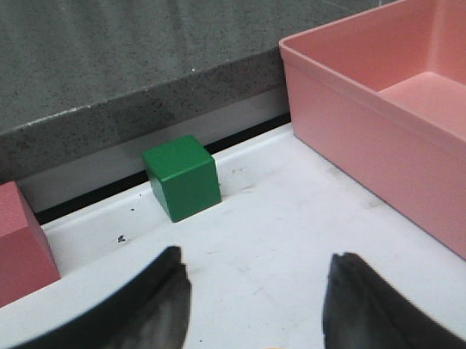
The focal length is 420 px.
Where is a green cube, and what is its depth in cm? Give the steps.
Pixel: (182, 173)
Edges: (170, 142), (198, 212)
Span in the image = sqrt((198 - 170)**2 + (212 - 142)**2) = 75 px
Actual span ~ 6.6 cm
Depth = focal length * actual span / span in the image = 420 * 6.6 / 75 = 37.0 cm
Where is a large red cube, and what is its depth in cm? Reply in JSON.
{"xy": [22, 267], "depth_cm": 30.4}
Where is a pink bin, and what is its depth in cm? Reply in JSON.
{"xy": [415, 91], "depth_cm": 51.0}
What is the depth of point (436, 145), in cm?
28.2
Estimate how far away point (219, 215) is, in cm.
37.0
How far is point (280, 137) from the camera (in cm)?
45.4
